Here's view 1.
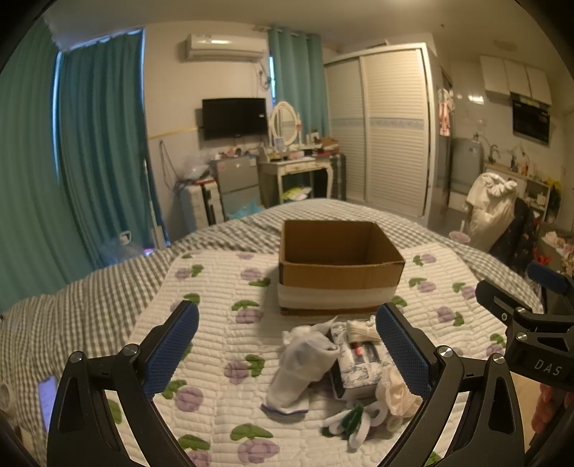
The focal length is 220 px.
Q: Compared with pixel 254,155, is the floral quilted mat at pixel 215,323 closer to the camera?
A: yes
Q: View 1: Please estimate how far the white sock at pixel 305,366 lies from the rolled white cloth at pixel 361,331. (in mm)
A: about 88 millimetres
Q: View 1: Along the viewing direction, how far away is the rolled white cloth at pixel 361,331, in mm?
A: about 264 millimetres
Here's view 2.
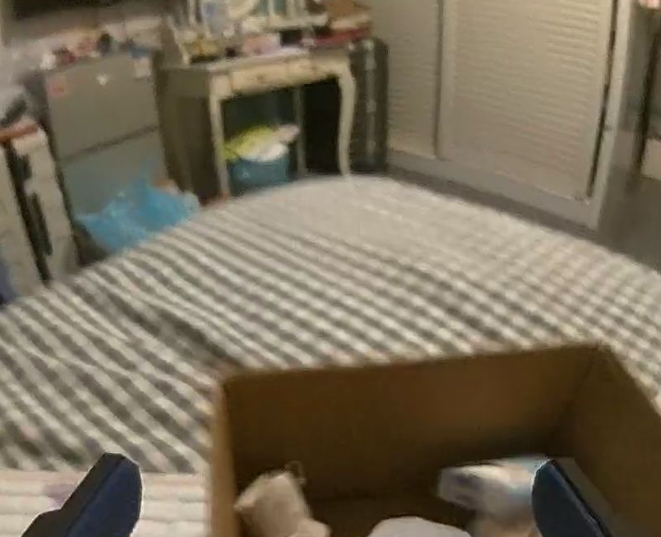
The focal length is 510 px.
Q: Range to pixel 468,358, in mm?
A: about 247 millimetres
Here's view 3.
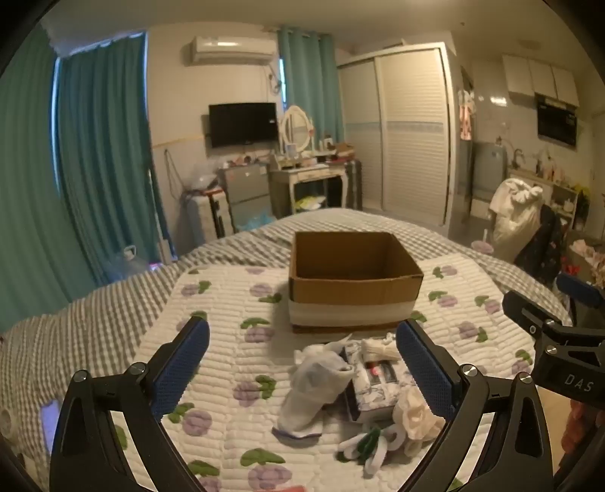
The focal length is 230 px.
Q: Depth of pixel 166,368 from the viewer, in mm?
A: about 66 millimetres
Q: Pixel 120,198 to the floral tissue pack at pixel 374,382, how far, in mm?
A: about 2215 millimetres
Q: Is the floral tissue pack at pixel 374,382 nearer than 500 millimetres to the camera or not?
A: yes
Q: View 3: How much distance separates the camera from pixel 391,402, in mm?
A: about 212 millimetres
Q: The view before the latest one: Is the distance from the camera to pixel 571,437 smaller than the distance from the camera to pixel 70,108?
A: yes
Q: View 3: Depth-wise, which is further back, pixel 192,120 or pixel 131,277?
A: pixel 192,120
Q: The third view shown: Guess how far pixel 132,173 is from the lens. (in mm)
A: about 1585 millimetres
